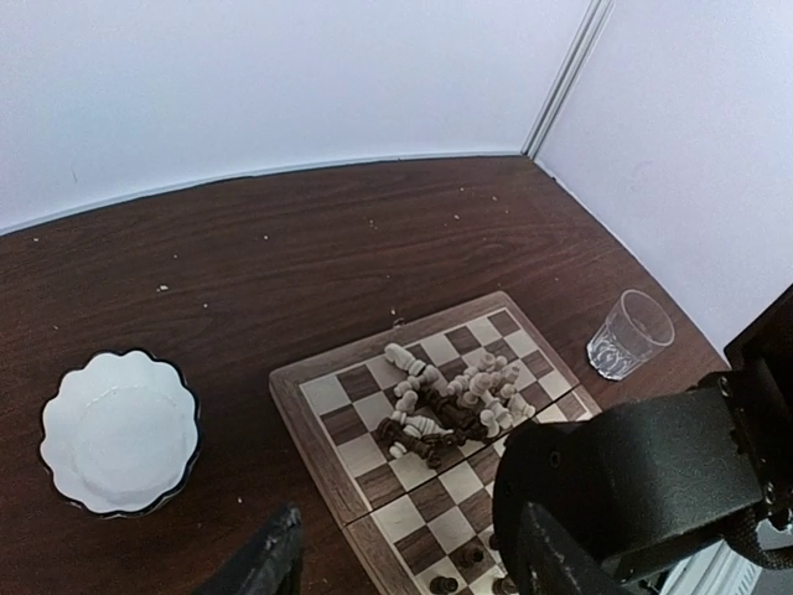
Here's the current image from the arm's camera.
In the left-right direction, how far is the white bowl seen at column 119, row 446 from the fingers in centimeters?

23.6 cm left.

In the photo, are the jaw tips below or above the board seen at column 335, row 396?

Below.

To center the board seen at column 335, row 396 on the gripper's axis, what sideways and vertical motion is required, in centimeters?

6.5 cm left; 12.2 cm down.

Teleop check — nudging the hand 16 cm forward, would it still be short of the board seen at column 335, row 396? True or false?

True.

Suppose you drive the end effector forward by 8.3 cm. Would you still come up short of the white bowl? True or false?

True.

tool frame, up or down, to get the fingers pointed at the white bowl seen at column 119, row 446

Down.

